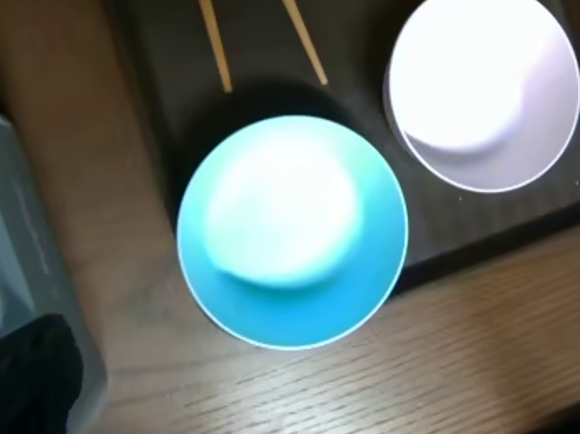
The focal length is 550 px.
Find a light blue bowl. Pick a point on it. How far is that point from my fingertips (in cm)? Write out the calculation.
Where the fingertips would meet: at (322, 340), depth ≈ 9.5 cm
Light blue bowl: at (293, 229), depth ≈ 32.3 cm
Ahead = object depth − fingertip depth = 32.3 − 9.5 = 22.8 cm
Right of the fingertips ≈ -2.0 cm
Down from the fingertips ≈ 1.4 cm
Total distance = √(ahead² + right² + down²) = √(22.8² + (-2.0)² + 1.4²) = 22.9 cm
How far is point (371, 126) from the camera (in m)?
0.338
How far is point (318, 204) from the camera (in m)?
0.326
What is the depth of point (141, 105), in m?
0.309
